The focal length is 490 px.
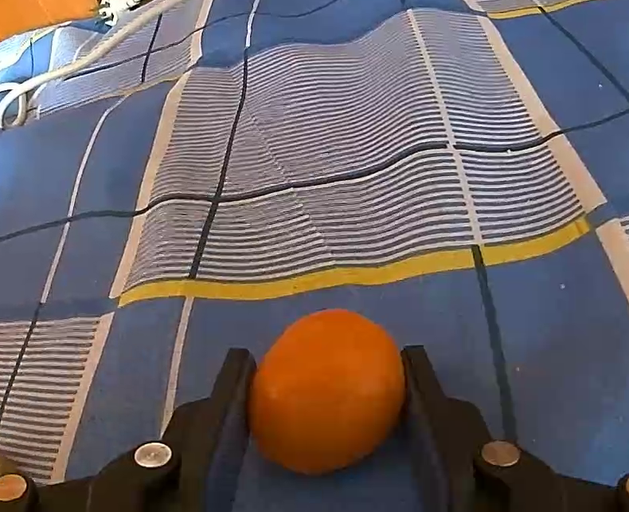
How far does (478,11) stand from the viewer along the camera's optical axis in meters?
0.23

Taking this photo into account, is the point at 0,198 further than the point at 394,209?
Yes

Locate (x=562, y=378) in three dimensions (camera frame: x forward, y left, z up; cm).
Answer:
(10.7, -6.0, -3.1)

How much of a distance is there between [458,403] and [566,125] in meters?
0.12

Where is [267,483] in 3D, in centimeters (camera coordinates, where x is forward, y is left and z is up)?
(11.3, 1.2, -5.7)

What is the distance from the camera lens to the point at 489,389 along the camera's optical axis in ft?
0.37

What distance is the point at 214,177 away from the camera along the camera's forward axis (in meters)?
0.20

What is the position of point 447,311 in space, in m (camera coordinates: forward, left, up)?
(0.131, -0.037, -0.015)

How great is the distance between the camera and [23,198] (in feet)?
0.78

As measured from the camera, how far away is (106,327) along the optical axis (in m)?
0.17

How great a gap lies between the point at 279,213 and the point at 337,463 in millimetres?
98

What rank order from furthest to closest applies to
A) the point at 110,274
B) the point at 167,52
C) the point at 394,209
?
the point at 167,52 → the point at 110,274 → the point at 394,209

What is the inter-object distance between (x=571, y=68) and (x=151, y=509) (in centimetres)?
21.7

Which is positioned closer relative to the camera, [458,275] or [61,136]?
[458,275]

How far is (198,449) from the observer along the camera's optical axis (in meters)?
0.08

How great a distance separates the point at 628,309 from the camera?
110 millimetres

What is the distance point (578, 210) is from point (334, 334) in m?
0.09

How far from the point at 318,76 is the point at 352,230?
0.10 m

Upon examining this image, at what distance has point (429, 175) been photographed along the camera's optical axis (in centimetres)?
16.2

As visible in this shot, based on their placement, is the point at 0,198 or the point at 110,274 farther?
the point at 0,198

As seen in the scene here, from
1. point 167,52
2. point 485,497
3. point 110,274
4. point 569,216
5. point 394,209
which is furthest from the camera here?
point 167,52

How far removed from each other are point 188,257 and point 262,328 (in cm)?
4.7

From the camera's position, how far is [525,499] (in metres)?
0.07
